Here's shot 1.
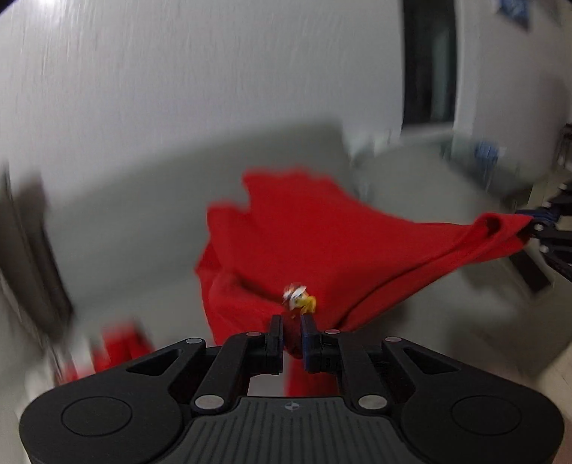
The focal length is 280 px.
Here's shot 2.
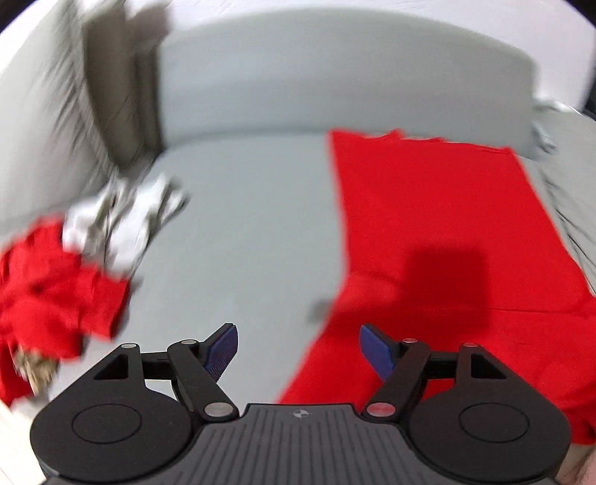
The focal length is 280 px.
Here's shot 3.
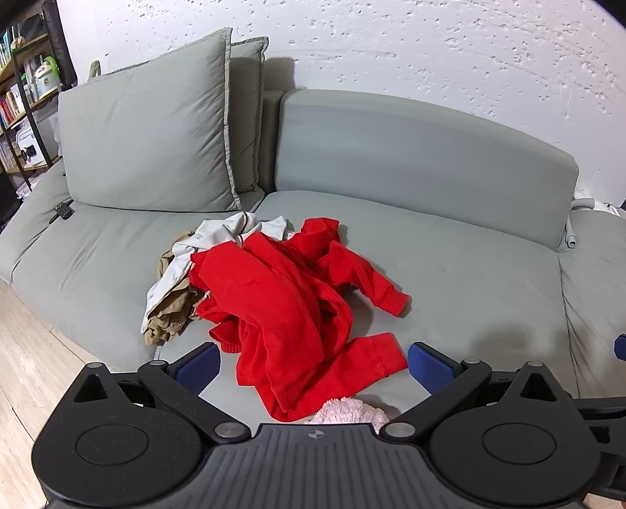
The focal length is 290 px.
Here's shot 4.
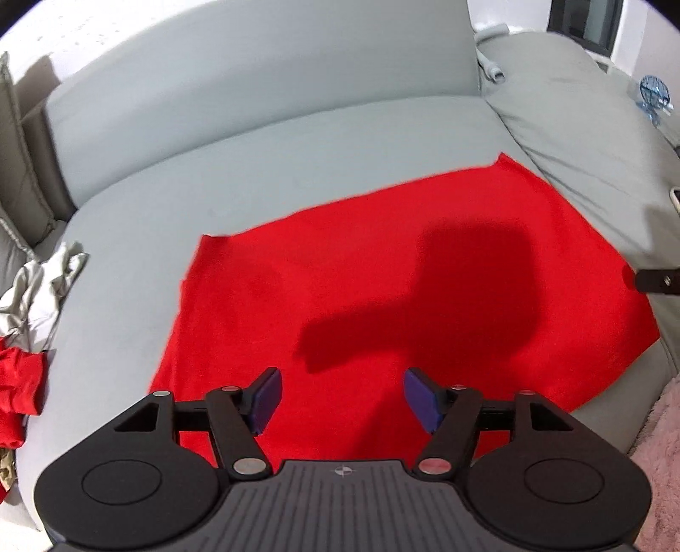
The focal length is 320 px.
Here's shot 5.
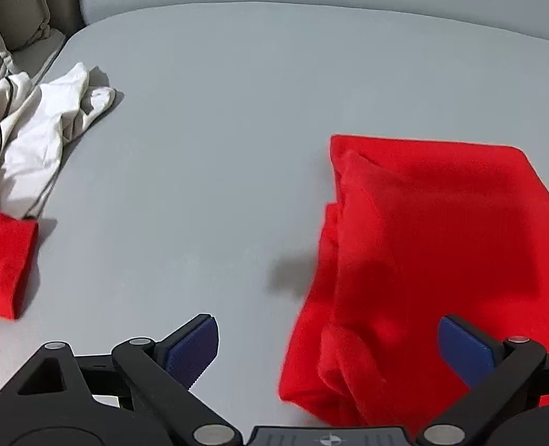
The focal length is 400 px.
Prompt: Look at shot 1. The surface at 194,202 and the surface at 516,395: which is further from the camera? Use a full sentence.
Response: Of the pair the surface at 194,202 and the surface at 516,395, the one farther out is the surface at 194,202.

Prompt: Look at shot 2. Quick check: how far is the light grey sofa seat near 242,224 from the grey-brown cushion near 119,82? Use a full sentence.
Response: The Euclidean distance from the light grey sofa seat near 242,224 to the grey-brown cushion near 119,82 measures 40.6 cm.

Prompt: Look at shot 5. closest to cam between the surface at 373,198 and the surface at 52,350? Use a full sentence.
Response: Checking the surface at 373,198 against the surface at 52,350, the one with less depth is the surface at 52,350.

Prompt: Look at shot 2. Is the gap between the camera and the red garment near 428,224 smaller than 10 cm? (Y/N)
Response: N

